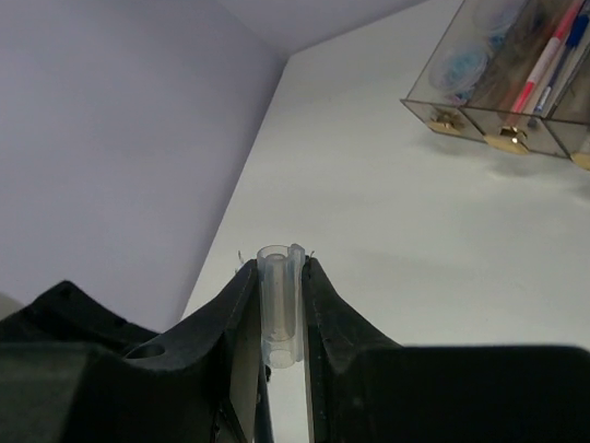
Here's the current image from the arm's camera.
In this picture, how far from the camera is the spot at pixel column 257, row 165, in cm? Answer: ~76 cm
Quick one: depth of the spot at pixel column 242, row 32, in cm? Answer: ~82 cm
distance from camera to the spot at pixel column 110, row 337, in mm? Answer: ~207 mm
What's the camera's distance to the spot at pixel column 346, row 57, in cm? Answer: ~69 cm
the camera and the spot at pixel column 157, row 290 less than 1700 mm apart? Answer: yes
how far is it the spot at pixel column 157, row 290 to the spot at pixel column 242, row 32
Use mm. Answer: ~502 mm
